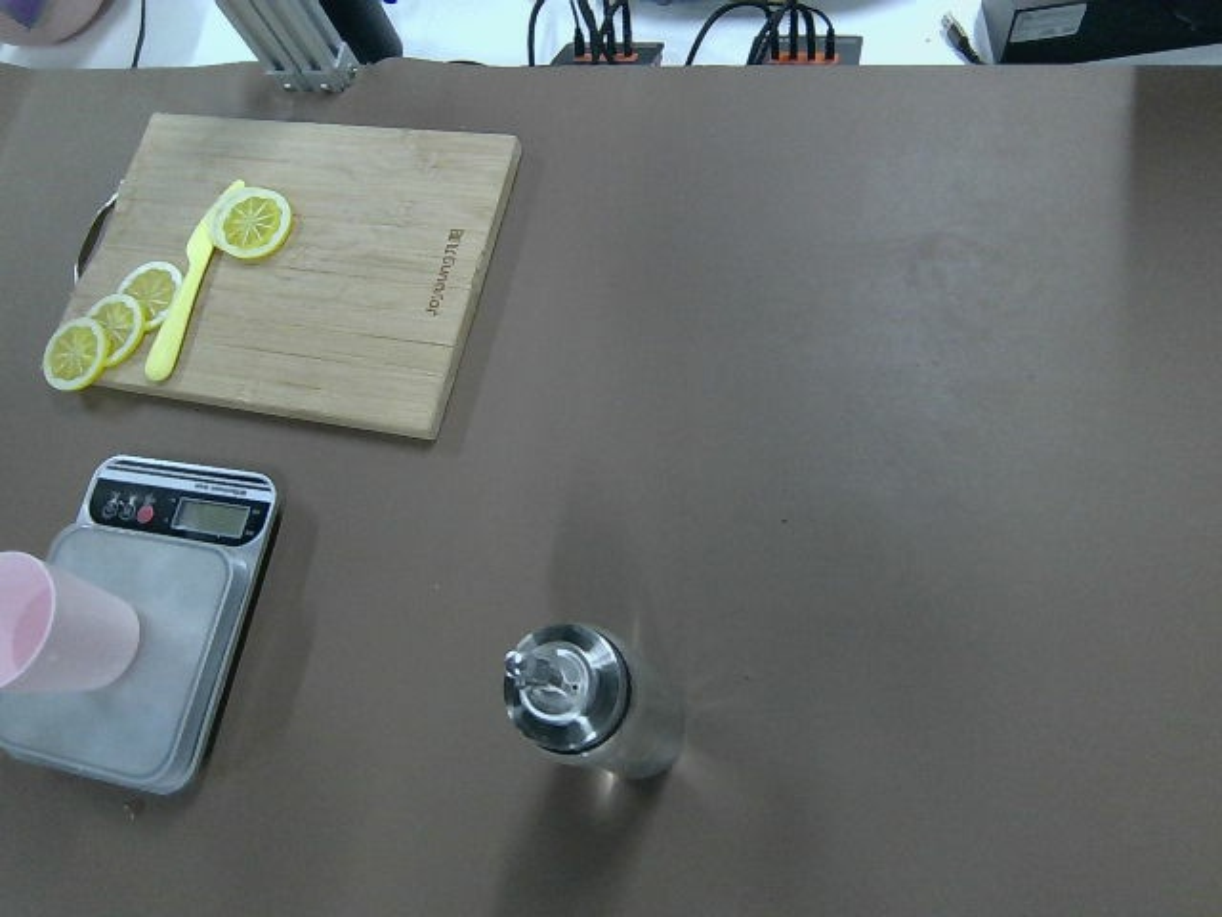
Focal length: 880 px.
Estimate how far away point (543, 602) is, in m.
0.542
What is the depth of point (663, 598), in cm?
52.8
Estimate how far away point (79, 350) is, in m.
0.651
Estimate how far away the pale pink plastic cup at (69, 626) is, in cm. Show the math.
True size ≈ 6.9 cm
Opposite edges: (69, 574), (69, 690)
Size in pixels = 690 - 574 = 116 px
Distance = focal length * true size / size in pixels = 880 * 6.9 / 116 = 52.3 cm
